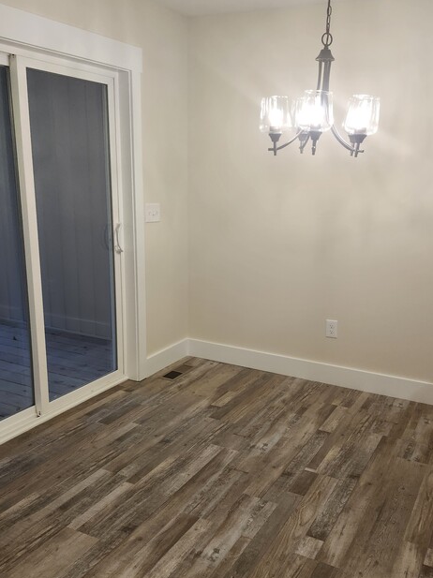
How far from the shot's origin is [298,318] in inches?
158

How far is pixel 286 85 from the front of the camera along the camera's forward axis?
3.72 metres

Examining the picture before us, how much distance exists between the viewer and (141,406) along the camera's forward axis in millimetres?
3550

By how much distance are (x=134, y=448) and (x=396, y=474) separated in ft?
4.58

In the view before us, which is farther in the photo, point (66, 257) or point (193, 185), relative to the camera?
point (193, 185)

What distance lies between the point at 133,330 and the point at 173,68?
184cm

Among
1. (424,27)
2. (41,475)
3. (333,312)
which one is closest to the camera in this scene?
(41,475)

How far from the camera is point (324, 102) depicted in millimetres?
2404

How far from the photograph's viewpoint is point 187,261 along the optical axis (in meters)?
4.36

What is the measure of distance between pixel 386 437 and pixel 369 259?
1.17 m

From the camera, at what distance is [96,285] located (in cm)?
364

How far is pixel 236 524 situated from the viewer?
2.38 metres

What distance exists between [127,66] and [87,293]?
142 centimetres

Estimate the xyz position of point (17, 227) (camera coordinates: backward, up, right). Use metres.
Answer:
(-3.04, 0.33, -1.07)

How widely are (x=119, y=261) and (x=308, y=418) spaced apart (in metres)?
1.61

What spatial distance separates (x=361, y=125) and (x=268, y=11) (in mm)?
1732

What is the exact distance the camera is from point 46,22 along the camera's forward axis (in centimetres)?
293

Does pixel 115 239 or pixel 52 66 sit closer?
pixel 52 66

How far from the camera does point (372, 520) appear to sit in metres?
2.40

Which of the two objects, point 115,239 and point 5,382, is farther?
point 115,239

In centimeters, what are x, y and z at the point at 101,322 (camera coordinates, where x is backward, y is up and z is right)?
(-373, -23, -77)

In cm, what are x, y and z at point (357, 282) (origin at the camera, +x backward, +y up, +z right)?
(-373, 4, 95)

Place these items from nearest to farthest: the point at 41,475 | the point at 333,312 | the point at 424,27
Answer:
the point at 41,475, the point at 424,27, the point at 333,312
